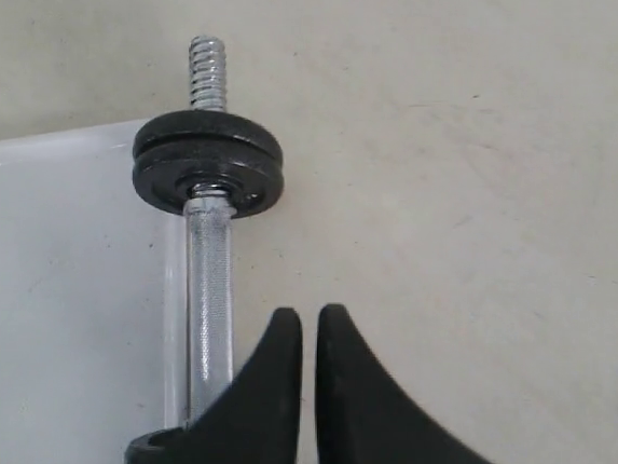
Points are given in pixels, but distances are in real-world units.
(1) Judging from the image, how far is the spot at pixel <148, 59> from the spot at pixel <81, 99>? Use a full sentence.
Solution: Measured point to point, the spot at pixel <148, 59> and the spot at pixel <81, 99> are 2.4 inches apart.
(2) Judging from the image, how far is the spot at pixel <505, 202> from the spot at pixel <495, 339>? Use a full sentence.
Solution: Measured point to point, the spot at pixel <505, 202> and the spot at pixel <495, 339> are 3.4 inches apart.
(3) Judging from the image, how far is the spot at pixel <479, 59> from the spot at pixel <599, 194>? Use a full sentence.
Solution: Measured point to point, the spot at pixel <479, 59> and the spot at pixel <599, 194> are 4.7 inches apart.
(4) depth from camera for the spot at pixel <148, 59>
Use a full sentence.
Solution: The image puts the spot at pixel <148, 59> at a depth of 16.2 inches.
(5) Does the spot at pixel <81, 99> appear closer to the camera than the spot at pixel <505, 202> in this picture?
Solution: No.
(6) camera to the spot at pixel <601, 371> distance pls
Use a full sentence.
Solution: From the viewpoint of this photo, the spot at pixel <601, 371> is 12.6 inches away.
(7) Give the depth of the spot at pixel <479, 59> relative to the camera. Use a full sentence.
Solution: In camera coordinates, the spot at pixel <479, 59> has a depth of 14.4 inches.
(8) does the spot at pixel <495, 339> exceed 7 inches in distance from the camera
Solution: Yes.
